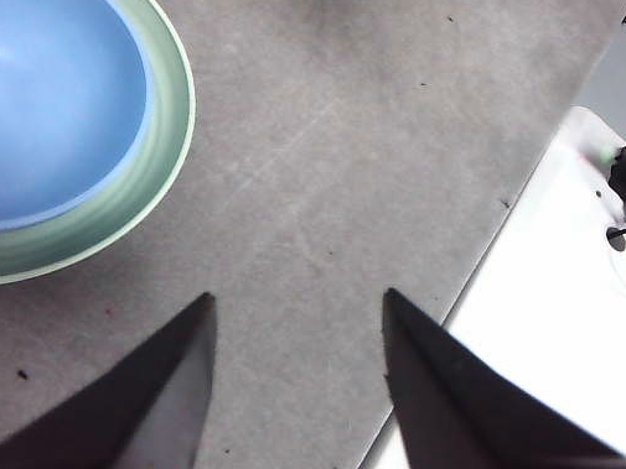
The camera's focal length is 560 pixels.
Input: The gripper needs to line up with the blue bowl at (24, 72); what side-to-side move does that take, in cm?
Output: Left 14.1 centimetres.
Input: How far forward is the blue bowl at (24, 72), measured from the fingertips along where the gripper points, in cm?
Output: 18.1 centimetres.
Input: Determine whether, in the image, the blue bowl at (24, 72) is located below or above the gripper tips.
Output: Above.
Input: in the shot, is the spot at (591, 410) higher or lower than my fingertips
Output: Lower.
